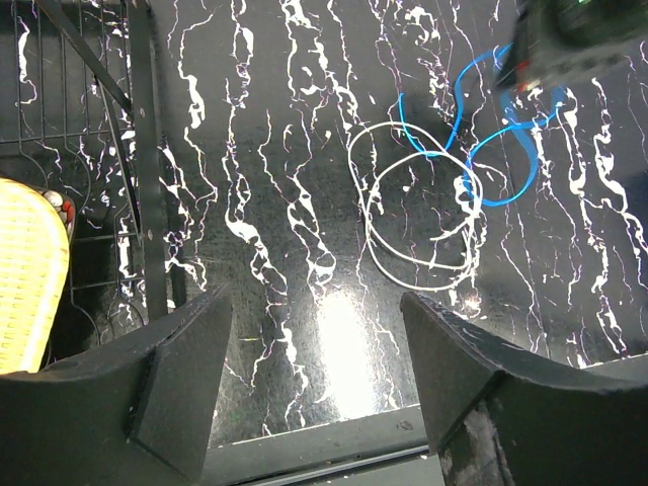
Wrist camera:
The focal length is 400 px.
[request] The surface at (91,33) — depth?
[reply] 0.356 meters
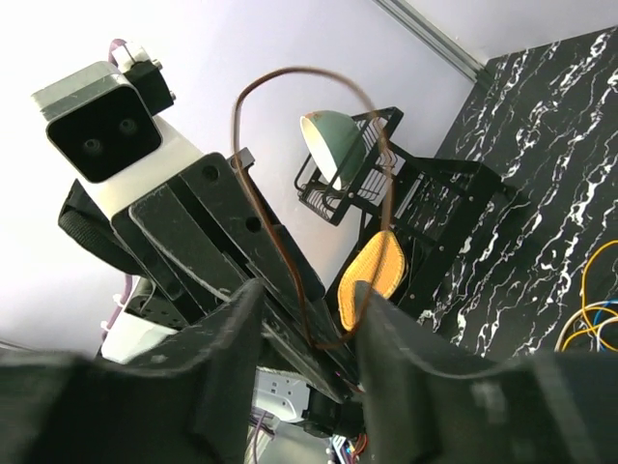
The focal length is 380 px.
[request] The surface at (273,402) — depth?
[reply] 0.592 meters
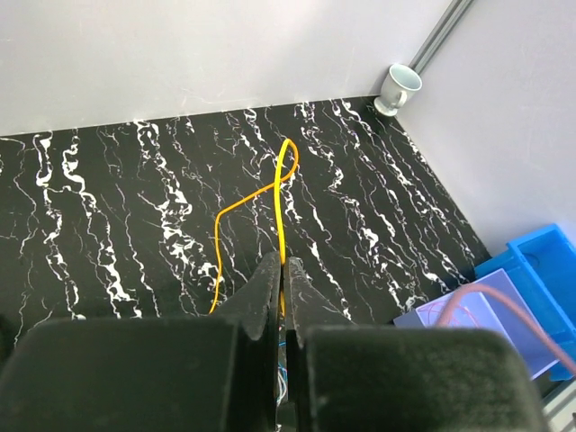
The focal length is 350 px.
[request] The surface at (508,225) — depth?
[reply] 0.763 meters
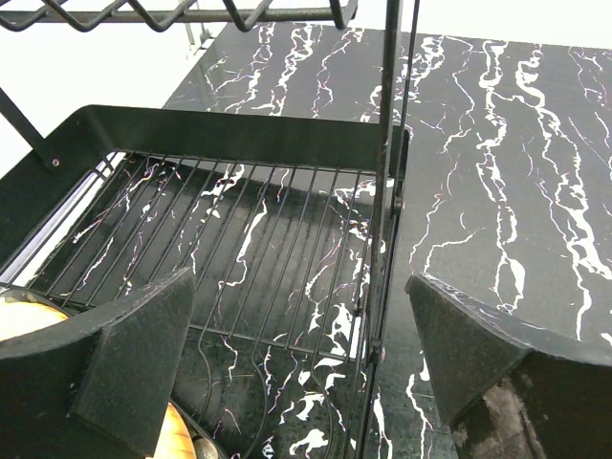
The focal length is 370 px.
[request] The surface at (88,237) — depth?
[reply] 0.294 meters
